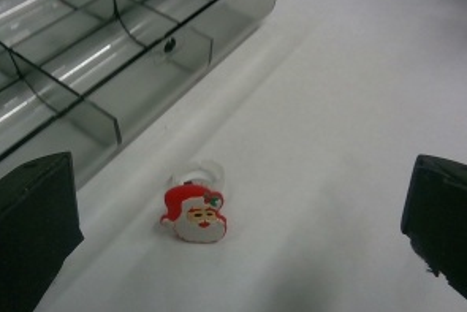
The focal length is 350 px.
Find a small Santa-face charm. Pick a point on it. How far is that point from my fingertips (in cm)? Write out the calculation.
Where the fingertips would meet: at (236, 176), depth ≈ 11.4 cm
Small Santa-face charm: at (193, 219), depth ≈ 11.6 cm
Ahead = object depth - fingertip depth = 11.6 - 11.4 = 0.2 cm
Right of the fingertips ≈ -1.4 cm
Down from the fingertips ≈ 1.5 cm
Straight-line distance = √(ahead² + right² + down²) = √(0.2² + (-1.4)² + 1.5²) = 2.1 cm
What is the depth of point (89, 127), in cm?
11.3
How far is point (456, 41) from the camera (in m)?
0.21
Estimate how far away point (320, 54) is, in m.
0.19
